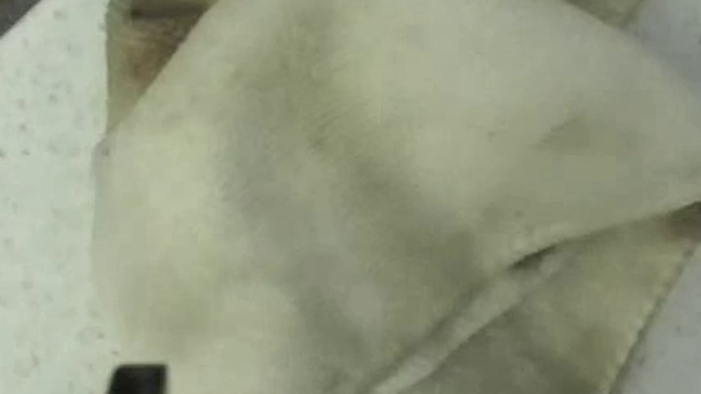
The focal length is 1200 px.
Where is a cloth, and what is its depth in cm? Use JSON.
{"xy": [355, 216], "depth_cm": 27.3}
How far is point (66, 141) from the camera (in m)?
0.29
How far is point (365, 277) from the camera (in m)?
0.27
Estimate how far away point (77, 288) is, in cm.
29.9
